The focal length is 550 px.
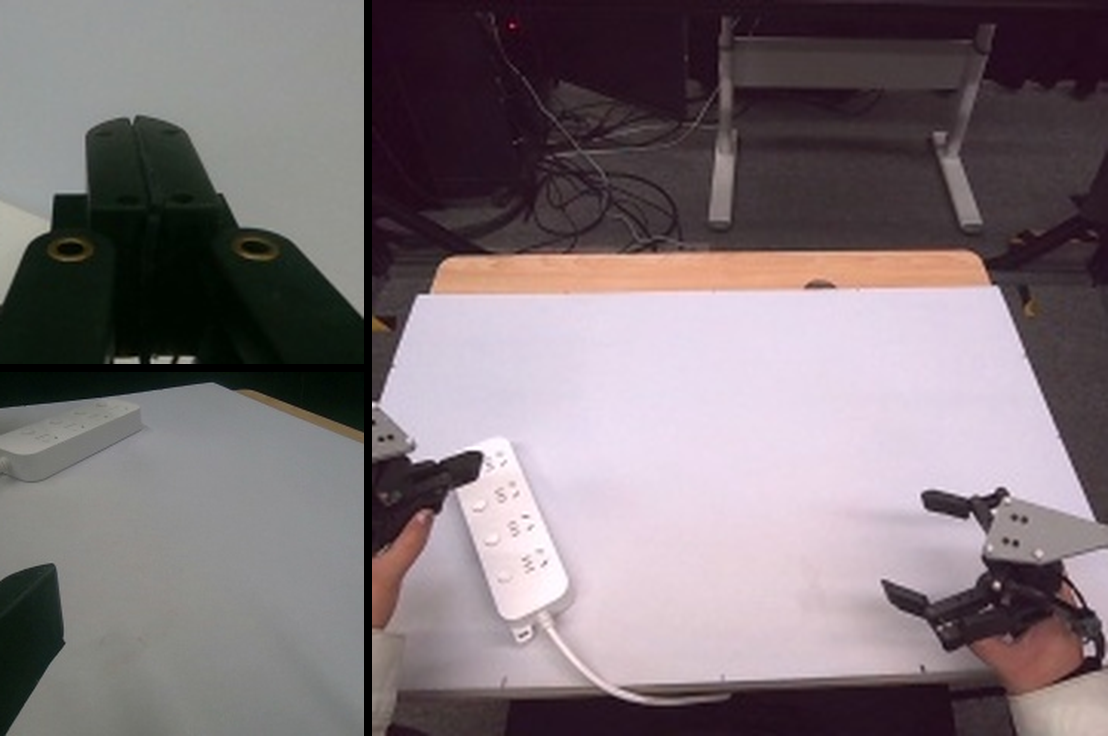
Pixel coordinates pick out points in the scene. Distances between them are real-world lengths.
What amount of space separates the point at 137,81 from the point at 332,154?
0.105 m

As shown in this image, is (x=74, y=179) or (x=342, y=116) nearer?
(x=74, y=179)

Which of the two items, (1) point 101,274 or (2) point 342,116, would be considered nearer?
(1) point 101,274

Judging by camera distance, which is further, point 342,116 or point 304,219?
point 342,116

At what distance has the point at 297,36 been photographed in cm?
32.5

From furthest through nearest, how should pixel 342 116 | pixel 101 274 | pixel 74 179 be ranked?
pixel 342 116, pixel 74 179, pixel 101 274

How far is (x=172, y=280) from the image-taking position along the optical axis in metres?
0.083

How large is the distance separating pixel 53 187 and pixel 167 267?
0.576 feet

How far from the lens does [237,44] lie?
1.035ft

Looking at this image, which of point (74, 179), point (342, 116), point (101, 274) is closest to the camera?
point (101, 274)

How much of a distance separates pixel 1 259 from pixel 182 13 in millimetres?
195

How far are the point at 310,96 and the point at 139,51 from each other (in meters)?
0.094

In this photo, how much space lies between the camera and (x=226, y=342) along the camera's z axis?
0.072m

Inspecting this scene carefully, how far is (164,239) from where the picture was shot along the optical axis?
0.081 m

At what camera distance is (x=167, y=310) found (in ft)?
0.279

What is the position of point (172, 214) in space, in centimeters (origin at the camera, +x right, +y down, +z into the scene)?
(-0.2, 0.5, 8.0)

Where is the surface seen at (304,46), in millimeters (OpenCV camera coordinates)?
(67, -76, 320)

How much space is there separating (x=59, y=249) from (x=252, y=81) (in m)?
0.241

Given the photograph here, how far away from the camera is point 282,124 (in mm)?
286

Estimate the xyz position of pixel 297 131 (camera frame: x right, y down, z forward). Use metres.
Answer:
(0.056, -0.025, 0.284)

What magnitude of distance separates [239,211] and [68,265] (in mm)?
187

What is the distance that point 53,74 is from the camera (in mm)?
287

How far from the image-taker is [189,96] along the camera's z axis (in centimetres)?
29.0
